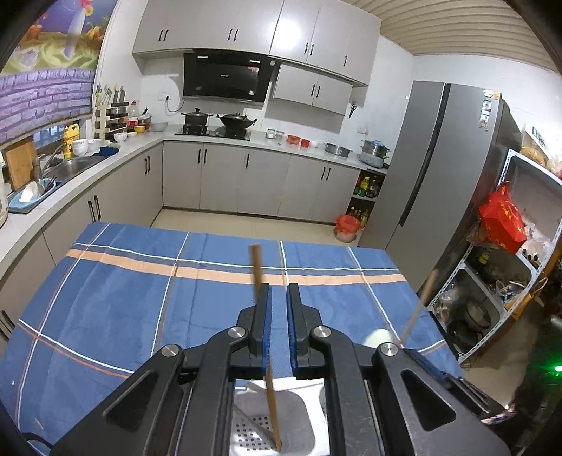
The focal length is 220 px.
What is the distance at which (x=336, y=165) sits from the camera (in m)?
2.048

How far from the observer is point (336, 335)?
7.4 cm

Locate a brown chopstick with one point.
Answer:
(258, 266)

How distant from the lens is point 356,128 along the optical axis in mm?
2371

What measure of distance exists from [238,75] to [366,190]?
1881mm

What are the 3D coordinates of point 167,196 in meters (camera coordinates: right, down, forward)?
(-1.129, -0.372, 1.946)

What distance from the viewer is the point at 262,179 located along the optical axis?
202.0cm

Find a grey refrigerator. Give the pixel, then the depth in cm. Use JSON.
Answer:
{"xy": [432, 157], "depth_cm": 120.4}

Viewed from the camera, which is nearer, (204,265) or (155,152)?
(204,265)

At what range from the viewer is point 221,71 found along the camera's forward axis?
5.349ft

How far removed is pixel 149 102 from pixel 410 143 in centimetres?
268.4

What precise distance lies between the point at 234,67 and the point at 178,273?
84.02 inches

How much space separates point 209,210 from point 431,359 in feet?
7.030

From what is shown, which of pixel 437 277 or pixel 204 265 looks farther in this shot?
pixel 437 277

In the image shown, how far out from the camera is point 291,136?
2246mm

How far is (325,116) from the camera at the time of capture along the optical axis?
2.229 meters

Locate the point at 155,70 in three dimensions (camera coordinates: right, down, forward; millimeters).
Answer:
(-1398, -1835, 1592)

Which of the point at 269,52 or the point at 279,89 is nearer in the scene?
the point at 269,52

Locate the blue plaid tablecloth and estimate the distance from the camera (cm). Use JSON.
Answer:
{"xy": [141, 281], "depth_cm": 31.7}

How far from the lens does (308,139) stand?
2.383m
